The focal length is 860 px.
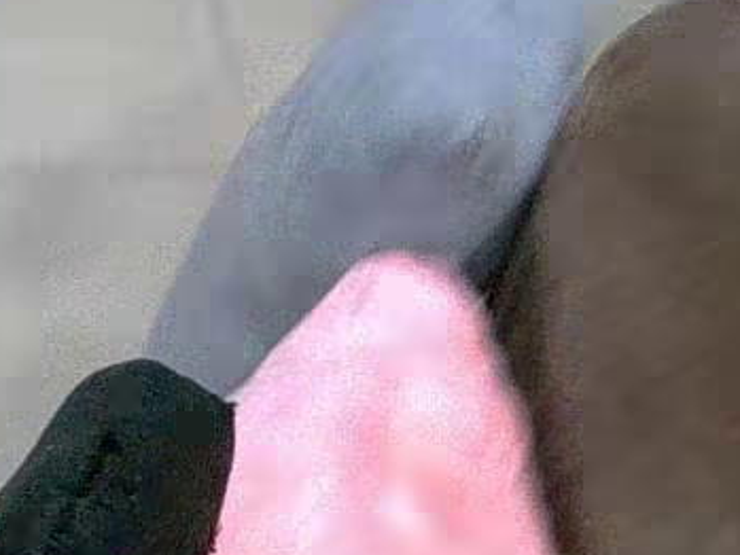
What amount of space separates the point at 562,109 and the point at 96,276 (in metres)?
0.473

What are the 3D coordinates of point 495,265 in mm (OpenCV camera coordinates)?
(52, -4, 357)

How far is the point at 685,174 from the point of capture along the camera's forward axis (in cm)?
30.8

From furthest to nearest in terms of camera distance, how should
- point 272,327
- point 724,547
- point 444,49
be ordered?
point 272,327 > point 444,49 > point 724,547

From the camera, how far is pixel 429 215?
0.329m

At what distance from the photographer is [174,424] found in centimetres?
8.7

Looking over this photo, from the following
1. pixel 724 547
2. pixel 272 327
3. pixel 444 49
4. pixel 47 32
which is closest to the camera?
pixel 724 547

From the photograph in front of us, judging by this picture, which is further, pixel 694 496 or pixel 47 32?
pixel 47 32

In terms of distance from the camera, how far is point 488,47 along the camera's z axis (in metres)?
0.321

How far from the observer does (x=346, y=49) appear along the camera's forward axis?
1.079 feet

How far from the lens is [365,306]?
0.315 metres

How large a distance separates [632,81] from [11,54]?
689 mm

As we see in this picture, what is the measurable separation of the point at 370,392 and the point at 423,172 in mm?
83

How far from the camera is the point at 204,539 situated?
8.9 cm

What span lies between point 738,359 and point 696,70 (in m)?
0.144

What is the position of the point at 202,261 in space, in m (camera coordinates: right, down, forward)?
(-0.080, -0.007, 0.431)

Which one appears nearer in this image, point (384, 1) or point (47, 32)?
point (384, 1)

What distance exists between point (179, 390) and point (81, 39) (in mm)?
869

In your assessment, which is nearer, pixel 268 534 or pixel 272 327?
pixel 268 534

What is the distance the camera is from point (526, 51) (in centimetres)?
34.1

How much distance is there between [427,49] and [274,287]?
0.126 metres

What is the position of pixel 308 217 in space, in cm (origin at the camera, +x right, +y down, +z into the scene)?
(-2.3, -2.3, 34.9)

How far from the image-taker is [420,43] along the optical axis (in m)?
0.310
